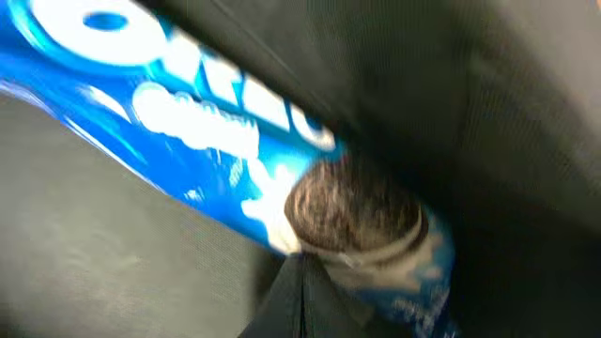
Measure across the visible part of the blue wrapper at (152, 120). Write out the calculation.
Real span ~ 4.0 cm
Endpoints: (124, 165), (200, 45)
Span in pixels = sqrt((200 - 124)**2 + (165 - 45)**2) = 142 px
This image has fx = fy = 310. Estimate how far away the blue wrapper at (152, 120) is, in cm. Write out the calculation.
Distance = focal length * real span / span in pixels = 310 * 4.0 / 142 = 8.7 cm
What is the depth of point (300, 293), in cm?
7.1
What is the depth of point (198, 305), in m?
0.13
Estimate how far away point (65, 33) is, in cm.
7.5
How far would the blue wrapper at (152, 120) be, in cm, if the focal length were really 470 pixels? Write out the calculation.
Distance = focal length * real span / span in pixels = 470 * 4.0 / 142 = 13.2 cm
